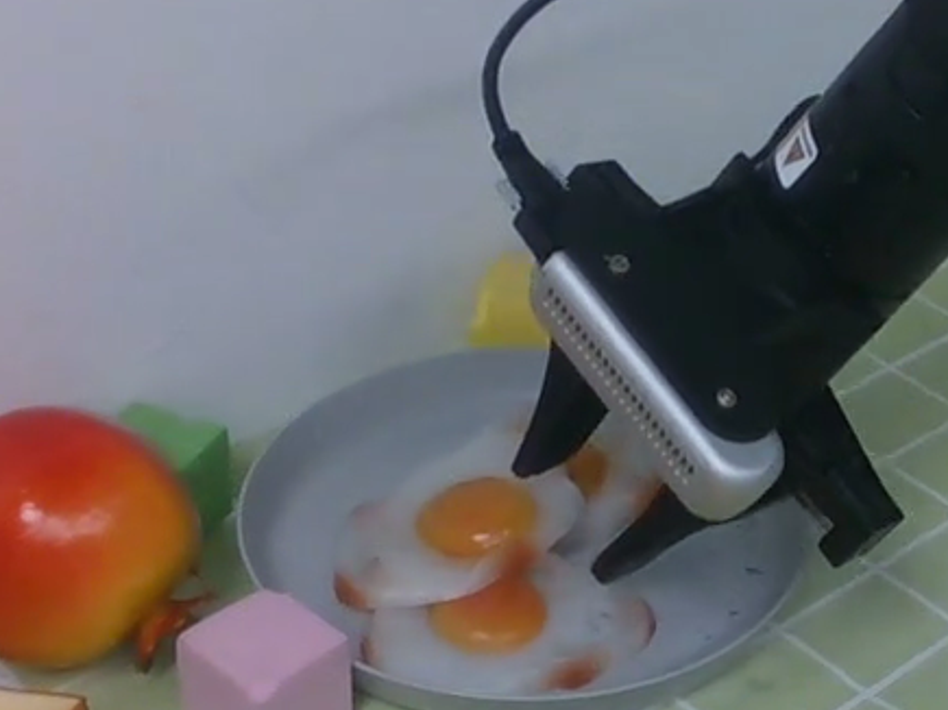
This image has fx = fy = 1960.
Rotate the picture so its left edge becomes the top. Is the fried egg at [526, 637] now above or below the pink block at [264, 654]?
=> below
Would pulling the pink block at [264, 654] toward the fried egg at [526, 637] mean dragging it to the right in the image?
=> yes
